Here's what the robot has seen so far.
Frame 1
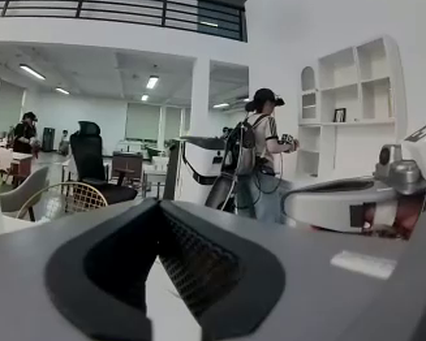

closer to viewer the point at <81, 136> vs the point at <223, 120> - The point at <81, 136>
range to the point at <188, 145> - 2.2 m
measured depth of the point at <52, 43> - 1.8 m
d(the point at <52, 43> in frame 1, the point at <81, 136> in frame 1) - 1.9 m
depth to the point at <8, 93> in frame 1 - 3.5 m
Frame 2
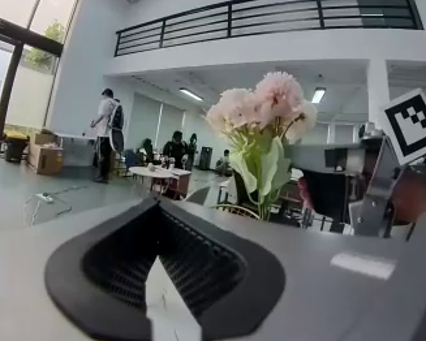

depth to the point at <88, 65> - 3.4 m
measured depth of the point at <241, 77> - 4.0 m
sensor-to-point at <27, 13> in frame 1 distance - 1.6 m
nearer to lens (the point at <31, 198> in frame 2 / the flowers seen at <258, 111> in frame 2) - The flowers seen at <258, 111> in frame 2
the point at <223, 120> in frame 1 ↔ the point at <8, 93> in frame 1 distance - 7.2 m
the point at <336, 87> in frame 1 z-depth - 1.9 m
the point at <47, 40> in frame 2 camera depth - 2.5 m
